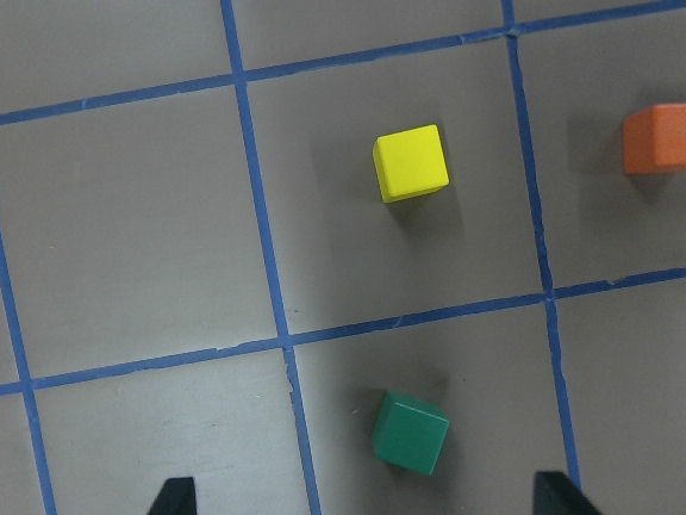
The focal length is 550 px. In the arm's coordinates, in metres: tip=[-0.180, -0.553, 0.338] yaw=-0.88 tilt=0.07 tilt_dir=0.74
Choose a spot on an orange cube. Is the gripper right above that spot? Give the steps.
Orange cube: pixel (660, 134)
Going straight down, the gripper lands at: (333, 337)
Gap right in the picture ≈ 0.265 m
Gap up in the picture ≈ 0.169 m
Picture right, in the arm's axes = (cos(yaw), sin(yaw)) = (cos(-0.88), sin(-0.88)) = (0.637, -0.771)
Picture up, in the arm's axes = (-sin(yaw), cos(yaw)) = (0.771, 0.637)
Move = gap right * picture right + gap up * picture up = 0.265 * (0.637, -0.771) + 0.169 * (0.771, 0.637) = (0.299, -0.097) m
Target = tip + move = (-0.180, -0.553) + (0.299, -0.097) = (0.119, -0.650) m
Length of the move = sqrt(0.299^2 + (-0.097)^2) = 0.314 m
Lined up (within 0.02 m)? 0.314 >= 0.02, so no
